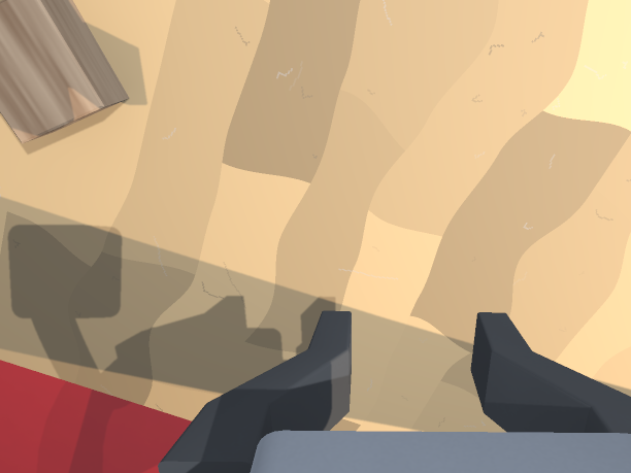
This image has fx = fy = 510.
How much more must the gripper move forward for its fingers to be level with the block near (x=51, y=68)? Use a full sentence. The block near (x=51, y=68) lies ahead of the gripper tips, along the gripper axis, by 9.8 cm.
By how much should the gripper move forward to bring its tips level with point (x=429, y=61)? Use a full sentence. For the fingertips to be even with point (x=429, y=61), the arm must advance 12.6 cm.
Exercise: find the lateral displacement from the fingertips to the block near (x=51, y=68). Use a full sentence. Laterally, the block near (x=51, y=68) lies away from the gripper tips by 13.9 cm left.
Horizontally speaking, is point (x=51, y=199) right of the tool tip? no
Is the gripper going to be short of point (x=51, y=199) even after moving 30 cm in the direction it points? no
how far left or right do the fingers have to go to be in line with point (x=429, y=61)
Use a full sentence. The off-center distance of point (x=429, y=61) from the gripper centerline is 1.5 cm right.
